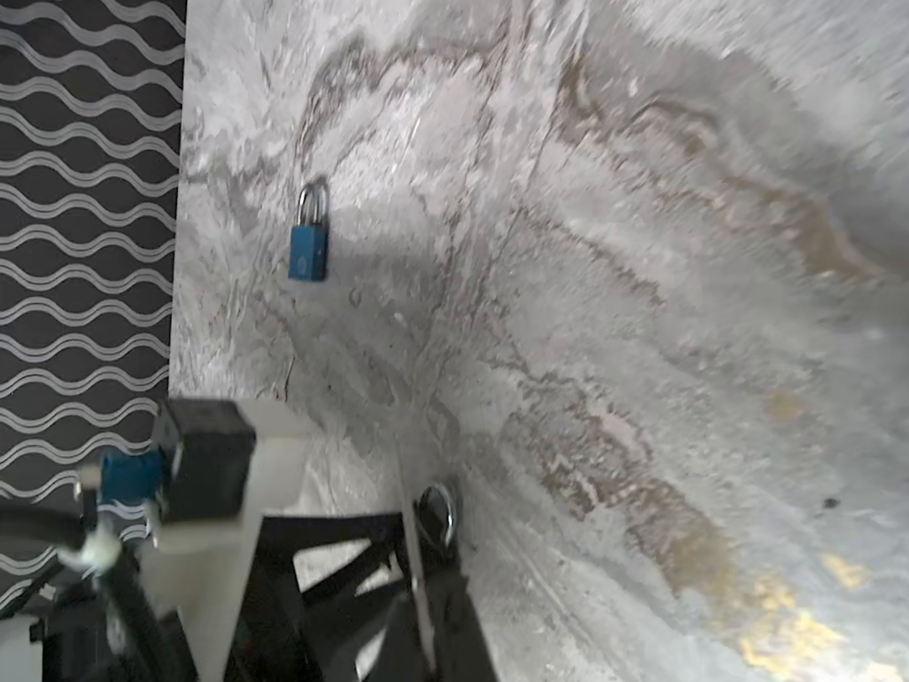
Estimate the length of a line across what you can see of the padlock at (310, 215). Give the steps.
Actual size ≈ 7.0 cm
Edges: (307, 280), (312, 181)
Size in the image = sqrt((312 - 307)^2 + (280 - 181)^2) = 99 px
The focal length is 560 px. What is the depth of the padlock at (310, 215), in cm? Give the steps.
Distance from the camera = focal length * actual size / size in the image = 560 * 7.0 / 99 = 39.6 cm
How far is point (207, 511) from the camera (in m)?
0.181
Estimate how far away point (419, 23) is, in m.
0.297
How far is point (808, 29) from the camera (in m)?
0.151
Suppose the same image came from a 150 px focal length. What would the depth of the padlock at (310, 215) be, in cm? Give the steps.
Distance from the camera = focal length * actual size / size in the image = 150 * 7.0 / 99 = 10.6 cm
